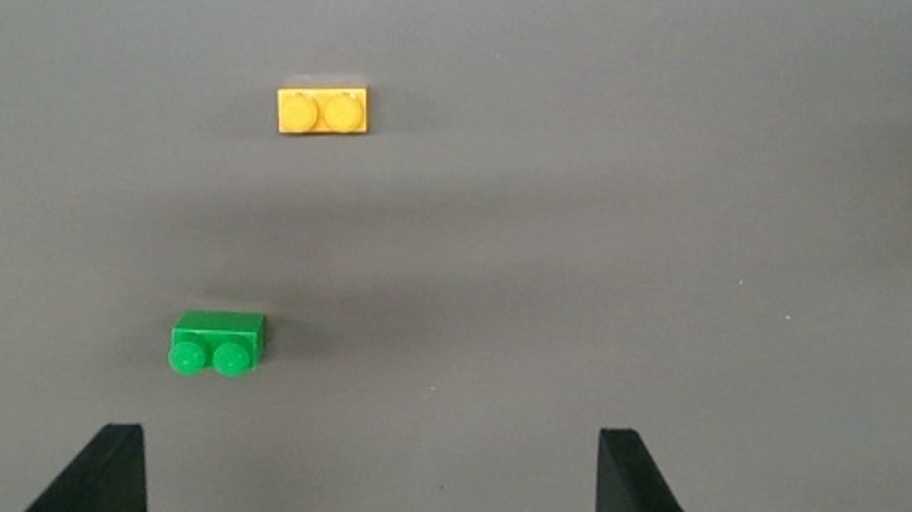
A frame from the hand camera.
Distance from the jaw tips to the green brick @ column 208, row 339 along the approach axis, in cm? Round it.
40 cm
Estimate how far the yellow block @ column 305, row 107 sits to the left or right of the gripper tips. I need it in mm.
Left 73 mm
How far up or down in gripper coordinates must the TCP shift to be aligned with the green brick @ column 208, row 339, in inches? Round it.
Down 4 in
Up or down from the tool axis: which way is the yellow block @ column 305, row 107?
Up
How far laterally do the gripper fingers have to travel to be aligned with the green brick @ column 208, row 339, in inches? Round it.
Left 6 in
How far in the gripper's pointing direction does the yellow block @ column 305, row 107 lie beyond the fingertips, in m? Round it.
0.38 m
